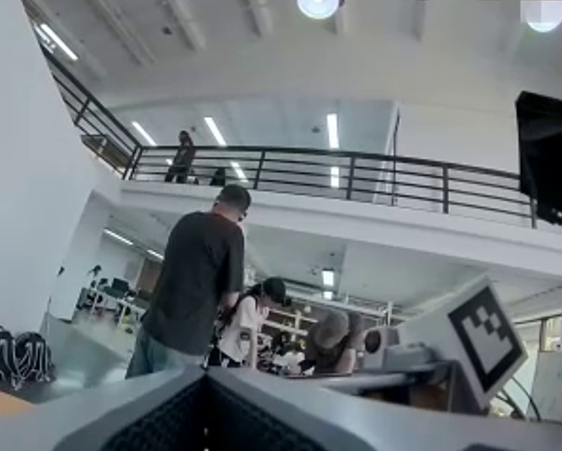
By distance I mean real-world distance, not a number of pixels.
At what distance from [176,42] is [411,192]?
5.796 metres

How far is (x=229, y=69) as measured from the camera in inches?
225.41

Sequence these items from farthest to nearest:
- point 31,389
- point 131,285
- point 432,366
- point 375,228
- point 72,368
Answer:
point 131,285 → point 375,228 → point 72,368 → point 31,389 → point 432,366

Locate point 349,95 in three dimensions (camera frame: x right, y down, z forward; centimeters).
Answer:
(139.6, -248.7, 541.5)

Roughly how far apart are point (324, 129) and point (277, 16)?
2713mm

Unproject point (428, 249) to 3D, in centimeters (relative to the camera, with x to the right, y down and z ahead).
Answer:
(203.4, 31.9, 392.0)

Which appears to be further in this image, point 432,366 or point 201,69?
point 201,69

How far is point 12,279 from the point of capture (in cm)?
169.1

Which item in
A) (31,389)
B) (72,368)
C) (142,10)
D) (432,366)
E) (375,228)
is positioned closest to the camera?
(432,366)

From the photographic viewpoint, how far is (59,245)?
7.261ft

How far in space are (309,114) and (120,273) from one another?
6209 mm

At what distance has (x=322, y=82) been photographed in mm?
5464

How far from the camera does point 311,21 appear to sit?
5111mm

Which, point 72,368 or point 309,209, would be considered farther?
point 309,209

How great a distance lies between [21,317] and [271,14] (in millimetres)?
6420

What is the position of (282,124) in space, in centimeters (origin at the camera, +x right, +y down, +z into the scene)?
(10.3, -241.2, 671.0)

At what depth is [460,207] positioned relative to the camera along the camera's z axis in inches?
179.38

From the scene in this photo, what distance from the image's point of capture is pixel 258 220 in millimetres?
4153

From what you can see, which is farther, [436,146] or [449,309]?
[436,146]

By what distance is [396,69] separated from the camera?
5190mm

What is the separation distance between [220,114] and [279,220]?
12.837 feet

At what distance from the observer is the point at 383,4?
4468 millimetres

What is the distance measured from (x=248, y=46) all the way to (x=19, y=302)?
6208 millimetres
